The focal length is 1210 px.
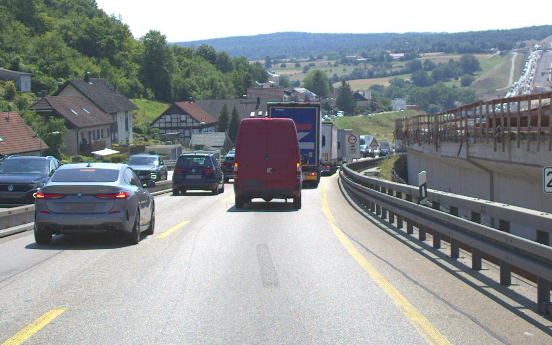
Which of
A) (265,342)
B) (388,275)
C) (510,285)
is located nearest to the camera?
(265,342)

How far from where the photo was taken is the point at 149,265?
1698 centimetres

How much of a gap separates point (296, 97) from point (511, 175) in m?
11.6

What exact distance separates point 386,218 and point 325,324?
1901cm

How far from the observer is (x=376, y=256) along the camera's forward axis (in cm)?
1870

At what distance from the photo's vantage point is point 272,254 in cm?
1891

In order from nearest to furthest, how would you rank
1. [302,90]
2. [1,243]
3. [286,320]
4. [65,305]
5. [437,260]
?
[286,320] → [65,305] → [437,260] → [1,243] → [302,90]

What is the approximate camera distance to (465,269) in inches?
659

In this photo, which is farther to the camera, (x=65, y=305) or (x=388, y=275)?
(x=388, y=275)

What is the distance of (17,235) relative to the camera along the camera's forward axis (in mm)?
22979

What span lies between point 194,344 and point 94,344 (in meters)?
0.87

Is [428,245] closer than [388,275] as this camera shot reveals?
No

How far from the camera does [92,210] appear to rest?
19.9 m

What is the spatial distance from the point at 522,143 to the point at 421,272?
28387 millimetres

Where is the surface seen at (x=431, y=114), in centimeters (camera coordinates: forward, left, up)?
(7307, -938, 346)

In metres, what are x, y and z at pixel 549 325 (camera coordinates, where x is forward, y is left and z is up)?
(11.22, -2.54, -1.41)

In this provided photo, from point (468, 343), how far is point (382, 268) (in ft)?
22.2

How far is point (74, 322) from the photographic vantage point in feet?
36.5

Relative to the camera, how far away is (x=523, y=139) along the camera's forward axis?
4297 centimetres

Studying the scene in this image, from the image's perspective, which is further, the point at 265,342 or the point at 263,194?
the point at 263,194

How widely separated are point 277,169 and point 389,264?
662 inches

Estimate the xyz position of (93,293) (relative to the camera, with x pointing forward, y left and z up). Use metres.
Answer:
(13.41, 2.04, -1.34)

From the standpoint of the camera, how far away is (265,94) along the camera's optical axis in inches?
2285
